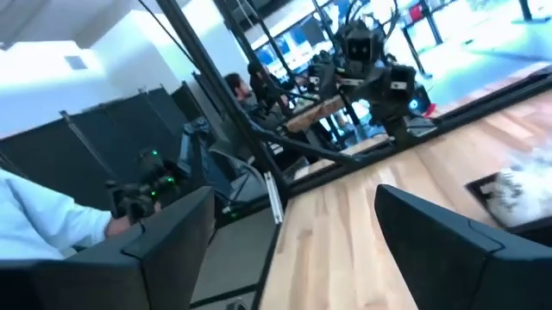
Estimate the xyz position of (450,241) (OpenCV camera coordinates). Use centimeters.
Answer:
(4.4, 2.2, 7.0)

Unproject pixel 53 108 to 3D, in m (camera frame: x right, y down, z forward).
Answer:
(-2.612, -0.541, 3.279)

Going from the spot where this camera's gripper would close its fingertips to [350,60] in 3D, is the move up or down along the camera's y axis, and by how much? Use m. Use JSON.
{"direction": "up", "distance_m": 0.190}

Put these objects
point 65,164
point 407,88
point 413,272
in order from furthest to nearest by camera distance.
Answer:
point 65,164
point 407,88
point 413,272

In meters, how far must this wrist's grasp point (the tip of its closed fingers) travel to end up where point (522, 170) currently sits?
0.416

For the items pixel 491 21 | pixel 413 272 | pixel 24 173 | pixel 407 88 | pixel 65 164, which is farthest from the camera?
pixel 491 21

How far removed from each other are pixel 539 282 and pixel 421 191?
56.3 centimetres

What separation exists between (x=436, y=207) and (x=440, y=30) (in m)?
4.910

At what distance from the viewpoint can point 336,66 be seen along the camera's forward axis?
508 mm

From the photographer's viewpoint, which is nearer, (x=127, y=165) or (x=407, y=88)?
(x=407, y=88)

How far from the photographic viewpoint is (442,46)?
4.069 m

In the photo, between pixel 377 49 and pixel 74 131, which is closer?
pixel 377 49

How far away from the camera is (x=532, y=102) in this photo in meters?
0.609

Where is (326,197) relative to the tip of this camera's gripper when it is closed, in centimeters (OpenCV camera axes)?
(12.6, 9.7, 63.2)

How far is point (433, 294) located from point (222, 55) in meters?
3.902

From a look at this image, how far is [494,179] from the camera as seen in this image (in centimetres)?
40.7

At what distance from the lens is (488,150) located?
551 mm

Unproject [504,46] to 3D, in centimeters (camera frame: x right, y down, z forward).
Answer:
(270.3, -125.7, 326.3)

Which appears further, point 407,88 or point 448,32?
point 448,32

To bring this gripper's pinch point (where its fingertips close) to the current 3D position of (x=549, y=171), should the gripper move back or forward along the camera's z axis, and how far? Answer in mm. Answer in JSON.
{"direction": "forward", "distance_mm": 240}

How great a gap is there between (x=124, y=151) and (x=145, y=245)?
3067 mm

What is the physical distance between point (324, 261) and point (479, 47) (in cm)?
445.8

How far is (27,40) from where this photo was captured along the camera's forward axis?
3388 millimetres

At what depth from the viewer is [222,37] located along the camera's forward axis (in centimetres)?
364.0

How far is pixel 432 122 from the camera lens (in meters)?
0.726

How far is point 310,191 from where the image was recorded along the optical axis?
2.693ft

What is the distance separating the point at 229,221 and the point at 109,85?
4044 millimetres
